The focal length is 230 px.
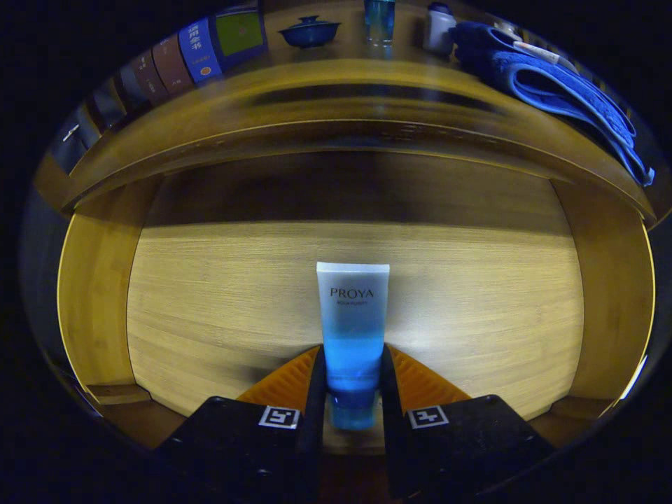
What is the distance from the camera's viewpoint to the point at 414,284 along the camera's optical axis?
14.5 cm

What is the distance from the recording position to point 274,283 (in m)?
0.156

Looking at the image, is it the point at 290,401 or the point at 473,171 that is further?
the point at 473,171

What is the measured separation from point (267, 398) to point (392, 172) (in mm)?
191

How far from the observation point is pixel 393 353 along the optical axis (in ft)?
0.394

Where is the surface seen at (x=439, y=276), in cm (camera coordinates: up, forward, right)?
(-1.9, 14.5, 7.0)

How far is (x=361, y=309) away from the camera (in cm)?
11.6

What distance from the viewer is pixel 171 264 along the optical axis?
17.2cm

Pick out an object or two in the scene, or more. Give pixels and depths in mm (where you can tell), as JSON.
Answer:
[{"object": "folded blue towel", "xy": [554, 84]}, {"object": "desk", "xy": [351, 77]}, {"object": "blue-and-white cosmetic tube", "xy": [352, 315], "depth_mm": 116}, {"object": "small white bottle", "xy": [440, 27]}, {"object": "blue glass", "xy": [379, 19]}, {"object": "dark blue lidded bowl", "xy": [309, 31]}]

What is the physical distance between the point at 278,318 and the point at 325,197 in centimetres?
10.7

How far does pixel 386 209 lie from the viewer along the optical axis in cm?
16.4

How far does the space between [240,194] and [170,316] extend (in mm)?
140

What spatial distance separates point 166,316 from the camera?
6.18 inches

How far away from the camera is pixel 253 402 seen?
2.74 inches

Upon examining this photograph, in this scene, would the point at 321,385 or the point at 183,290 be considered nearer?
the point at 321,385

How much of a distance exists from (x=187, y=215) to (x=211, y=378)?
16.7cm

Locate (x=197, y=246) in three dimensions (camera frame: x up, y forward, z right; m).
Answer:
(0.007, 0.174, -0.121)

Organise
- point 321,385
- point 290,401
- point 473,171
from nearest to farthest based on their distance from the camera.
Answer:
point 290,401 < point 321,385 < point 473,171
